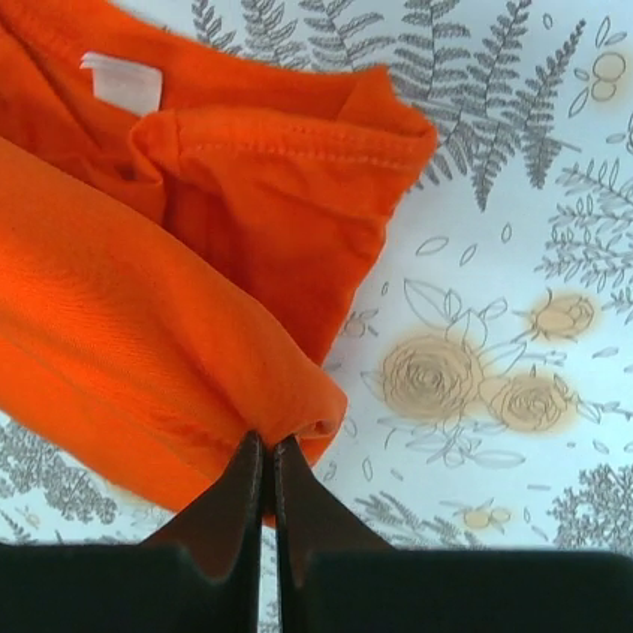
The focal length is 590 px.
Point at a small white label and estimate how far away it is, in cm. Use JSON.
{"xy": [130, 86], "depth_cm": 20.9}
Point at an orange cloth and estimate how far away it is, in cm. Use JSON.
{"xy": [136, 283], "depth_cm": 14.8}
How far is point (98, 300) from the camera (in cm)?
14.5
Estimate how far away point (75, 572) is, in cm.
3.3
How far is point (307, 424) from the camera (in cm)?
14.9
